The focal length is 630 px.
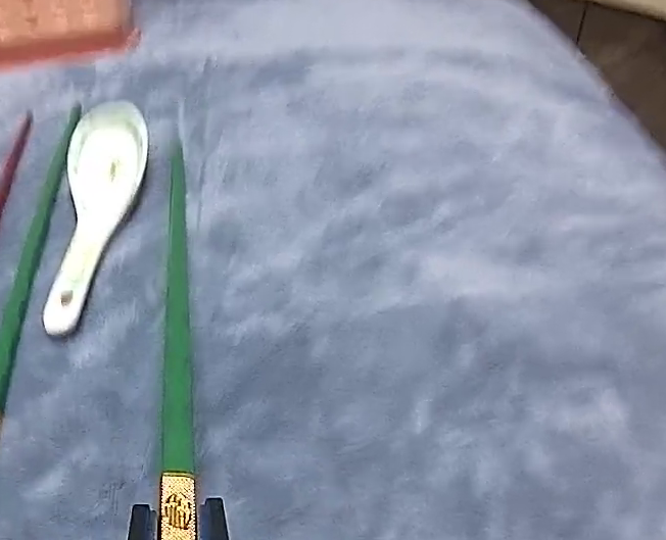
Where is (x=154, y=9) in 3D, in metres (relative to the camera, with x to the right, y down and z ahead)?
(-0.121, -0.197, 0.431)

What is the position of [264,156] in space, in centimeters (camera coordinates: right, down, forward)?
(-3.0, -5.1, 28.4)

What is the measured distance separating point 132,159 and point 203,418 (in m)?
0.132

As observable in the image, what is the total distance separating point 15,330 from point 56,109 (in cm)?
16.7

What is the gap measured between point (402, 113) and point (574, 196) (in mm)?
94

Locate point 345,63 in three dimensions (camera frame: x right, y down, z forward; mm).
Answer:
(12, -120, 358)

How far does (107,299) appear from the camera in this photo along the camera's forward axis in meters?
0.220

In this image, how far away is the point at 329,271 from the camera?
0.234 metres

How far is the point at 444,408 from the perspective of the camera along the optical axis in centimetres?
19.9

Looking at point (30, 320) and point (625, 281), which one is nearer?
point (30, 320)

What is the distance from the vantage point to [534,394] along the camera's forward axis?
0.674ft

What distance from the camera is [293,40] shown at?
0.384 m

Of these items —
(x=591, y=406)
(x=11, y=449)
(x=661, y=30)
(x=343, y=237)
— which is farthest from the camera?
(x=661, y=30)

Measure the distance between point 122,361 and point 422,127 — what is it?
0.621 feet

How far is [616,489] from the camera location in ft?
0.596

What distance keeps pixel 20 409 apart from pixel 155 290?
0.066 m

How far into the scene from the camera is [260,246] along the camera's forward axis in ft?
0.794

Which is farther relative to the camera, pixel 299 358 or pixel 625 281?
pixel 625 281

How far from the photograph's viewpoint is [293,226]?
25.0 centimetres

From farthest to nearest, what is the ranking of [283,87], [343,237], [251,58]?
[251,58], [283,87], [343,237]

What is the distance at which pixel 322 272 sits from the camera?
0.233m

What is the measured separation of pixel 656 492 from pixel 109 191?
240 millimetres

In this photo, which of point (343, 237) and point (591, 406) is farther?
point (343, 237)
